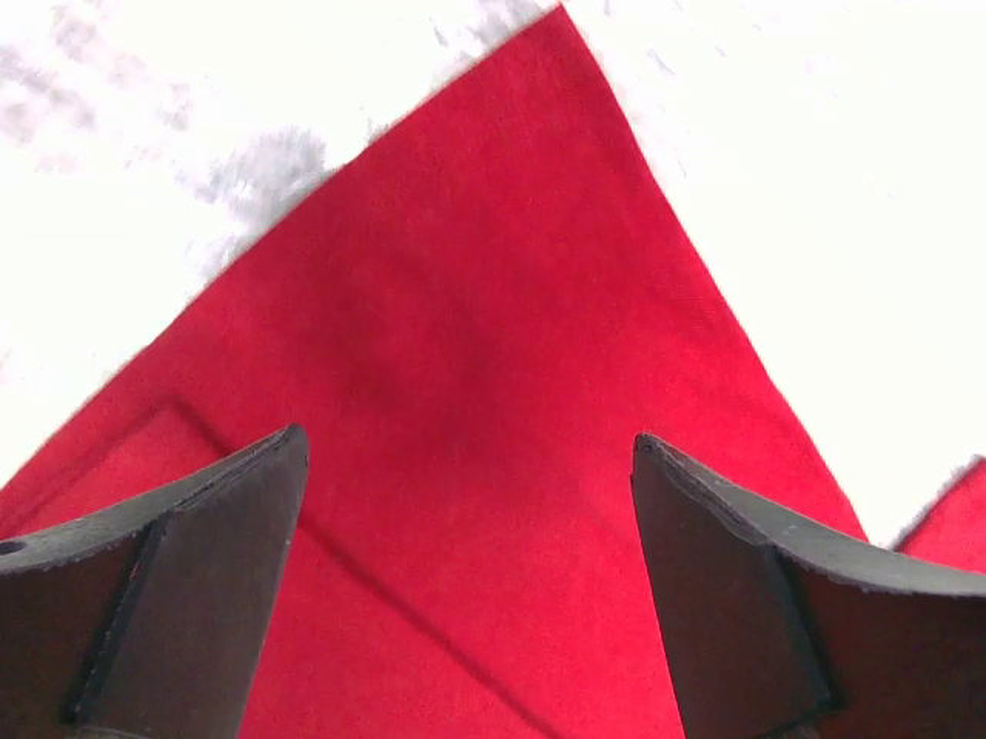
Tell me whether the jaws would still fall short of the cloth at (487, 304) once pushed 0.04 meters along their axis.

yep

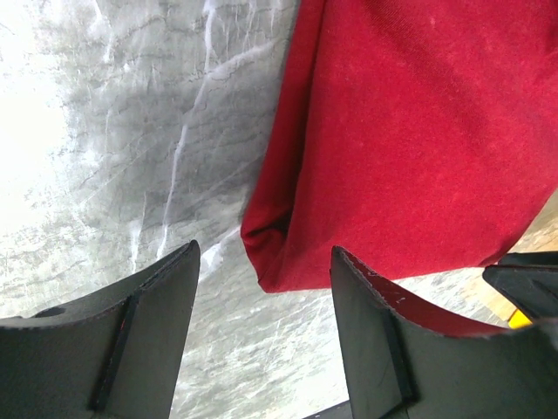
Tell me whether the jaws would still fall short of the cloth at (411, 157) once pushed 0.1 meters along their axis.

nope

